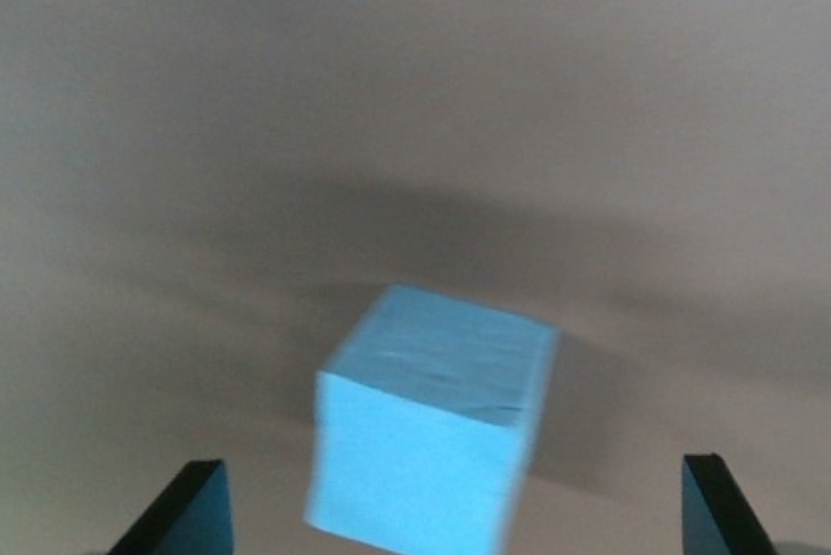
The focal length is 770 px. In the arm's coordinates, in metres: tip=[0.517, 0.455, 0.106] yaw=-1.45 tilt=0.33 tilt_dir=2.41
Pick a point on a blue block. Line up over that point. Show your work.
Blue block: at (430, 396)
Where the gripper would land: (549, 269)
Offset right in the picture ~ -0.021 m
Offset up in the picture ~ -0.012 m
Picture right, in the arm's axes = (cos(yaw), sin(yaw)) = (cos(-1.45), sin(-1.45)) = (0.121, -0.993)
Picture up, in the arm's axes = (-sin(yaw), cos(yaw)) = (0.993, 0.121)
Move = offset right * picture right + offset up * picture up = -0.021 * (0.121, -0.993) + (-0.012) * (0.993, 0.121) = (-0.014, 0.019) m
Target = tip + move = (0.517, 0.455) + (-0.014, 0.019) = (0.503, 0.474) m
Distance to move = sqrt((-0.014)**2 + 0.019**2) = 0.024 m
Lined up before the move (within 0.02 m)? 0.024 >= 0.02, so no
